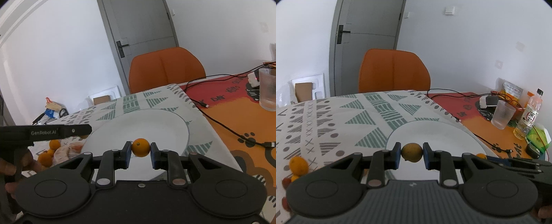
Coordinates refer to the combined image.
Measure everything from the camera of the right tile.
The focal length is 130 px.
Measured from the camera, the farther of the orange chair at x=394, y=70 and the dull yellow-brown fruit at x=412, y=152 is the orange chair.
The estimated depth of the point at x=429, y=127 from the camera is 303 millimetres.
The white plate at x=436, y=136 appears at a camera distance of 298 millimetres.
